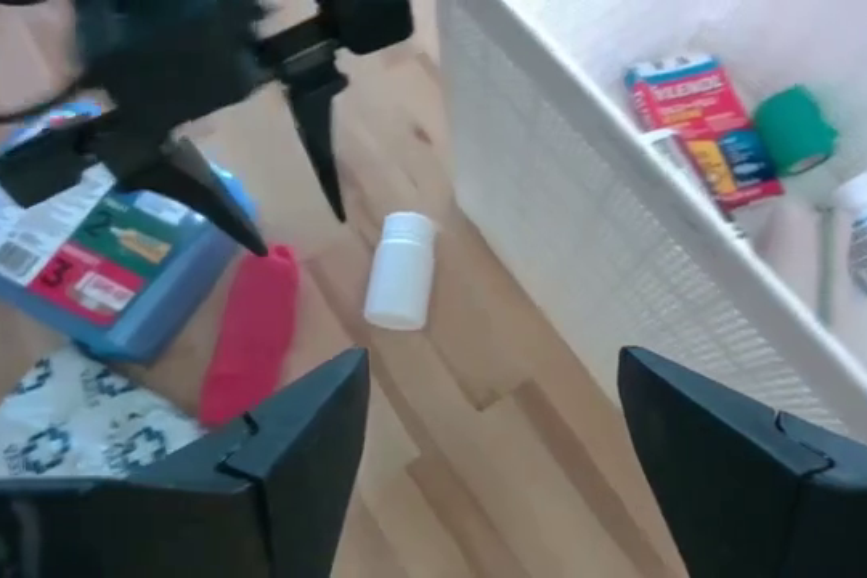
**is the gripper right of the small white bottle at (405, 254)
Return JSON.**
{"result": true}

**How far in the gripper's pointing direction does the small white bottle at (405, 254) lie beyond the fingertips? I need it in cm. Return JSON.**
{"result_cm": 23.6}

